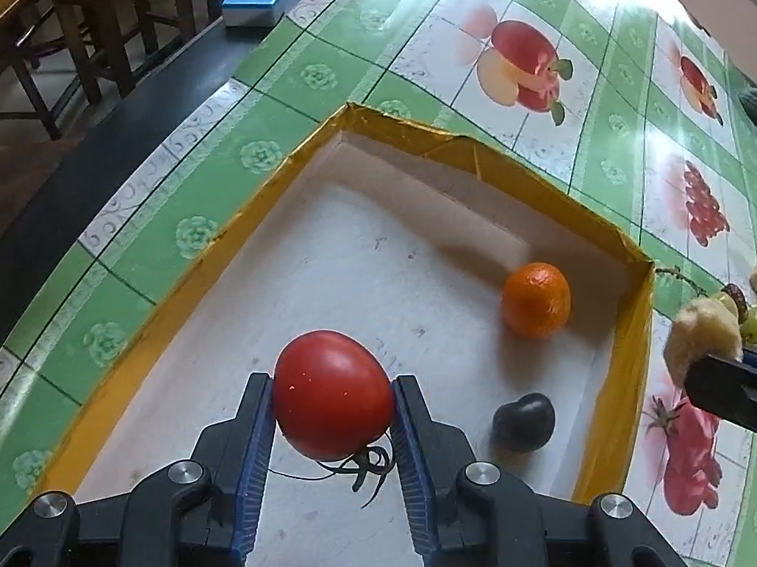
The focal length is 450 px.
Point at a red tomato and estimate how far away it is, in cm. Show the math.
Location: (333, 403)
Endpoints: (292, 339), (363, 448)
Size in pixels = sqrt((363 - 292)^2 + (448 - 339)^2) = 130 px
Actual size ≈ 3.3 cm
Distance from the camera = focal length * actual size / size in pixels = 450 * 3.3 / 130 = 11.4 cm
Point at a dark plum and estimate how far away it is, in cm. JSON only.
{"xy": [522, 421], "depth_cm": 17.6}
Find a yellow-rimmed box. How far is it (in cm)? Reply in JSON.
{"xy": [219, 258], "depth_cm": 18.6}
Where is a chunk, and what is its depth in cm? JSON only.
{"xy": [700, 336], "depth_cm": 11.2}
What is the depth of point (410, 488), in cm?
8.6
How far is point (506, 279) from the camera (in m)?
0.203
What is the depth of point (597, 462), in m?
0.161
